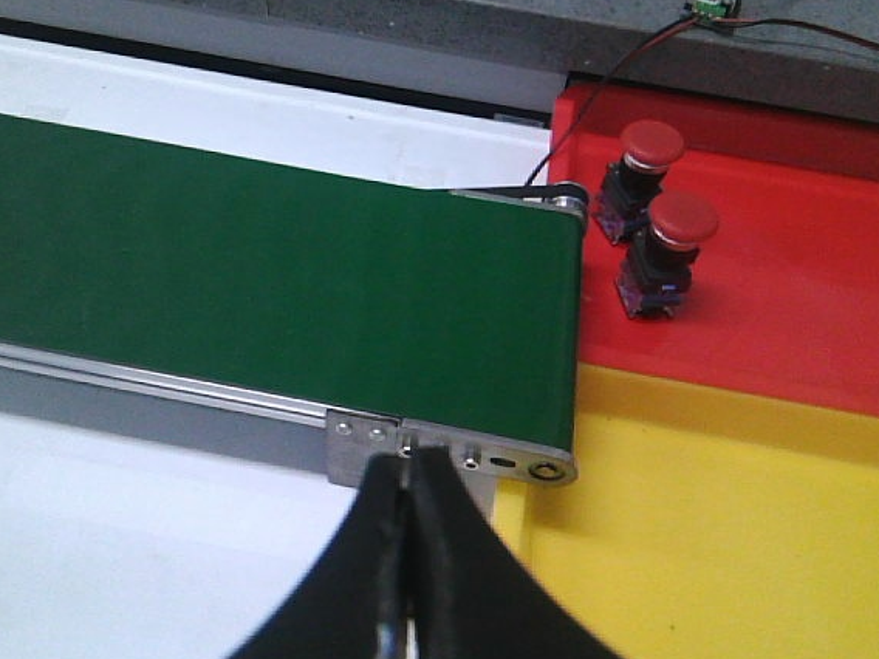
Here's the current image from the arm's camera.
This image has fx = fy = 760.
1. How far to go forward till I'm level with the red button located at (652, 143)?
About 366 millimeters
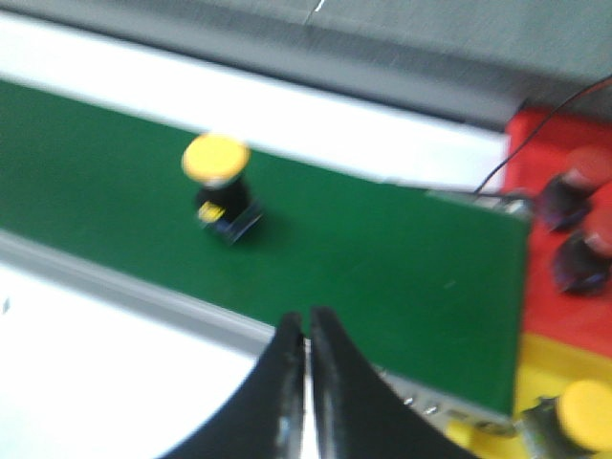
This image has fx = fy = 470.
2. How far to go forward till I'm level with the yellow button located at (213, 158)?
About 177 millimeters
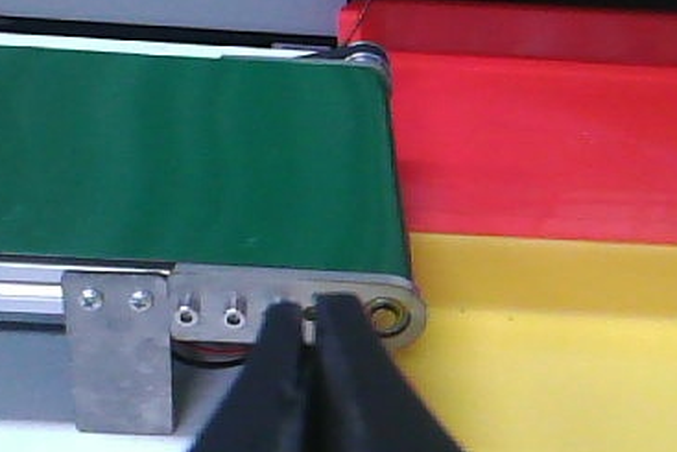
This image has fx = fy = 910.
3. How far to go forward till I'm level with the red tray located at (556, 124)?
About 387 millimeters
